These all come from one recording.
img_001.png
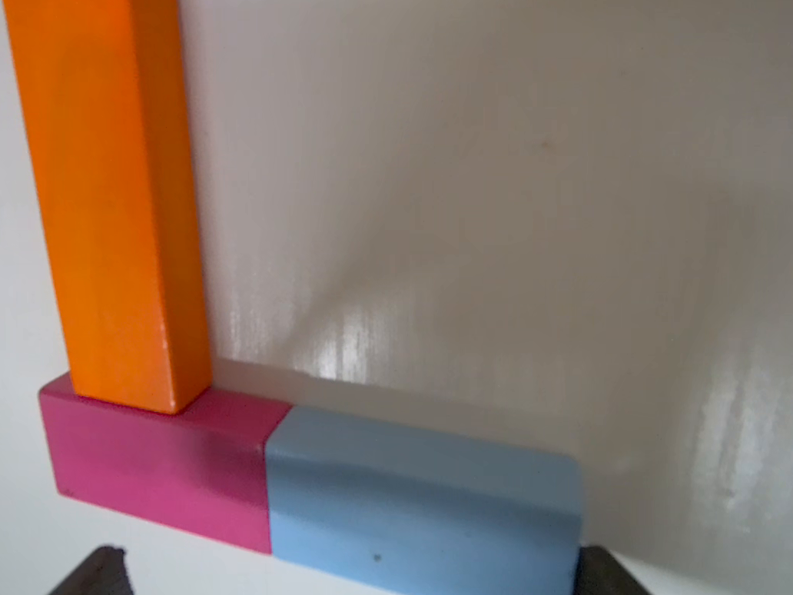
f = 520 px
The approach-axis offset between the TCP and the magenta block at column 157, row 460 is 1.0 inches.
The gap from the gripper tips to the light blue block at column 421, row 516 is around 0.7 inches.
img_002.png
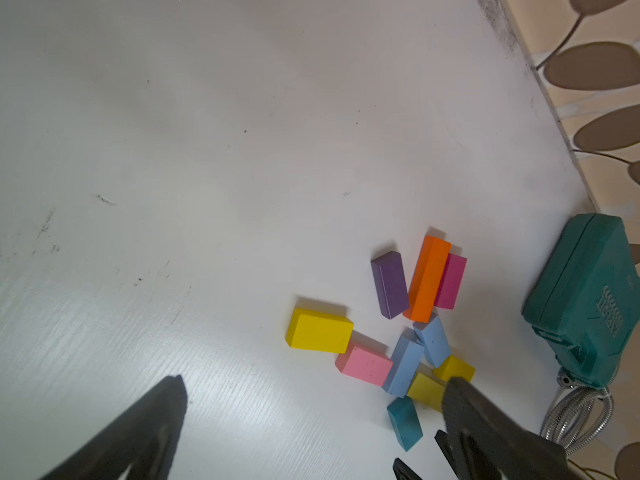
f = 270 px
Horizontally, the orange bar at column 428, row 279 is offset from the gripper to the right.
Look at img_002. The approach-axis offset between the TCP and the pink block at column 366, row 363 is 5.1 inches.
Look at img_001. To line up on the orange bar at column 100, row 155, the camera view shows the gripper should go up.
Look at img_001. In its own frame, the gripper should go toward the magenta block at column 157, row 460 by 1.7 inches left and 0.2 inches up.
